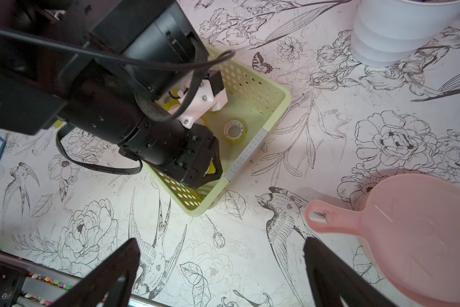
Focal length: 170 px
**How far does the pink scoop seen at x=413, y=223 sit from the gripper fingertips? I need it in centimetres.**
Approx. 28.7 cm

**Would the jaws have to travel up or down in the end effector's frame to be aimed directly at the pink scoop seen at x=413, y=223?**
Down

